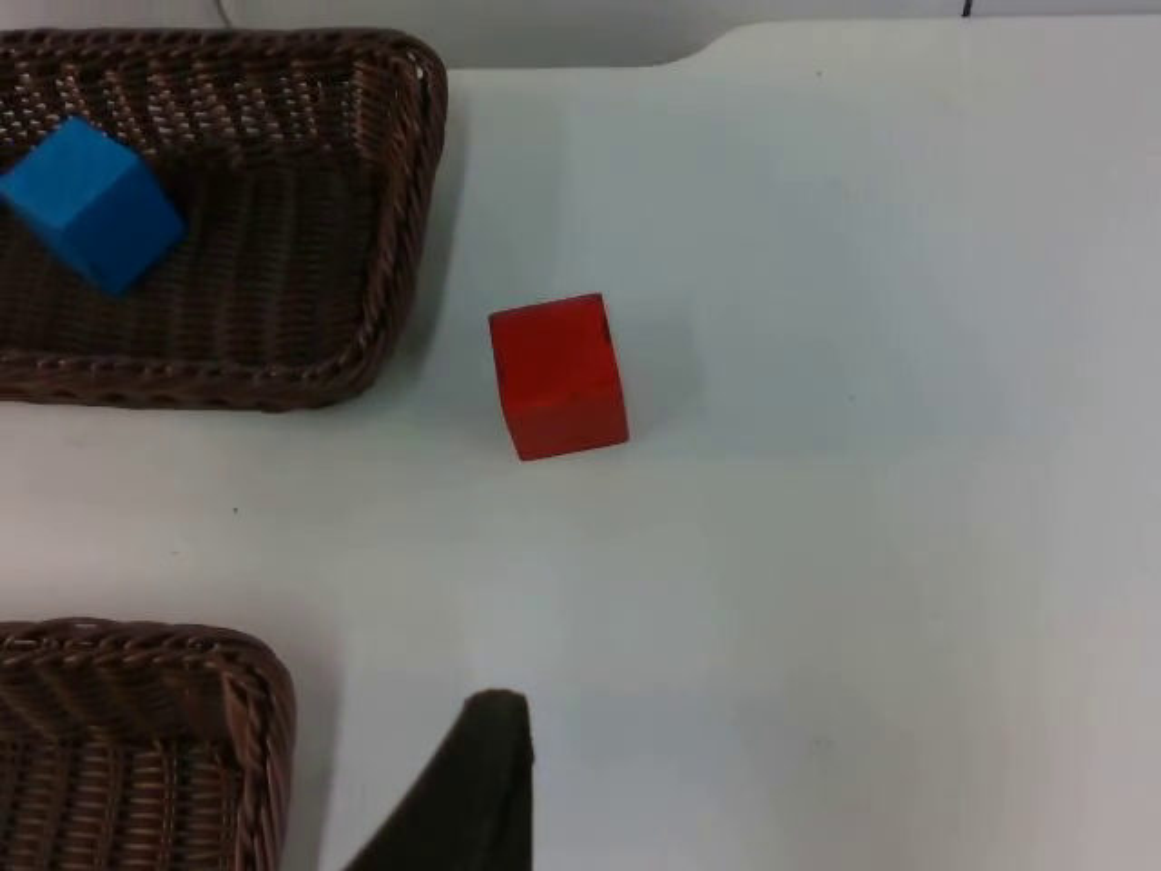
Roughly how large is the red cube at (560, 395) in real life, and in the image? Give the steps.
Actual span ≈ 6.5 cm
Opposite edges: (544, 303), (571, 451)
Apparent span = √((571 - 544)² + (451 - 303)²) = 150 px
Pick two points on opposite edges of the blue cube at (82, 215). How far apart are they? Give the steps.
Actual span ≈ 5.7 cm
Opposite edges: (49, 246), (142, 161)
Apparent span = √((142 - 49)² + (246 - 161)²) = 126 px
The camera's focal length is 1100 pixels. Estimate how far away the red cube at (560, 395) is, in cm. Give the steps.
Distance = focal length × actual span / apparent span = 1100 × 6.5 / 150 = 47.7 cm
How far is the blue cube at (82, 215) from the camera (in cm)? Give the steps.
Distance = focal length × actual span / apparent span = 1100 × 5.7 / 126 = 49.8 cm
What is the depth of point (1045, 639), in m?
0.429
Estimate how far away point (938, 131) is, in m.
0.541
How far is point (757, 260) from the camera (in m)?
0.521
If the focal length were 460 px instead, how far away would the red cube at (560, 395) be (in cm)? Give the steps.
Distance = focal length × actual span / apparent span = 460 × 6.5 / 150 = 19.9 cm
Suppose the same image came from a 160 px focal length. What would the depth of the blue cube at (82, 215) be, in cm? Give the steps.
Distance = focal length × actual span / apparent span = 160 × 5.7 / 126 = 7.2 cm
